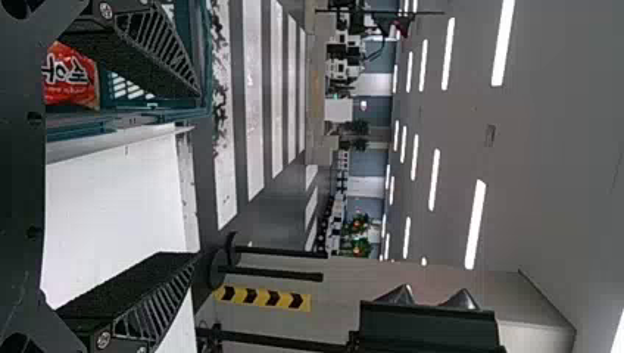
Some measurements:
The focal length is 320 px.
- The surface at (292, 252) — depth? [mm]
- approximately 2911 mm
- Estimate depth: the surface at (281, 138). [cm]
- approximately 460.3 cm
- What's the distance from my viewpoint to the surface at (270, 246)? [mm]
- approximately 4321 mm
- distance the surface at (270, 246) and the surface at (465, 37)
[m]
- approximately 4.345 m
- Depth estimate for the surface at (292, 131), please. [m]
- approximately 5.338 m
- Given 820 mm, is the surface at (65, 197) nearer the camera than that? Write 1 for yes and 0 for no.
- 1
